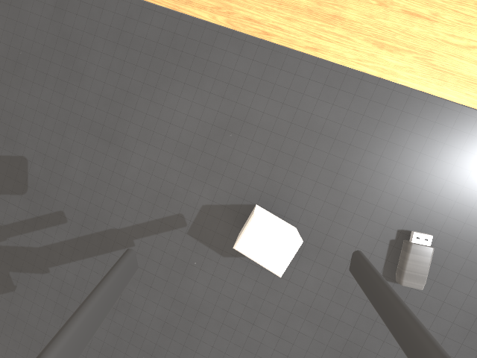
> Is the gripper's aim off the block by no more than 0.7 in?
no
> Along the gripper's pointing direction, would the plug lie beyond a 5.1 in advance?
no
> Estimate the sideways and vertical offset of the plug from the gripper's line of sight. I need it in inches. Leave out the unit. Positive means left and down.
(-5.5, 1.8)
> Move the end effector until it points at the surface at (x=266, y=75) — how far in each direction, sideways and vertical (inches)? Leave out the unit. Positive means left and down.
(-0.8, -3.8)
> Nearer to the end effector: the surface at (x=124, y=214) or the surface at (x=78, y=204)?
surface at (x=124, y=214)
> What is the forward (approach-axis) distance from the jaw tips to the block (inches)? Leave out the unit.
1.9
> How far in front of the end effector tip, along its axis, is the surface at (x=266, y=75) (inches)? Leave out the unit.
4.8
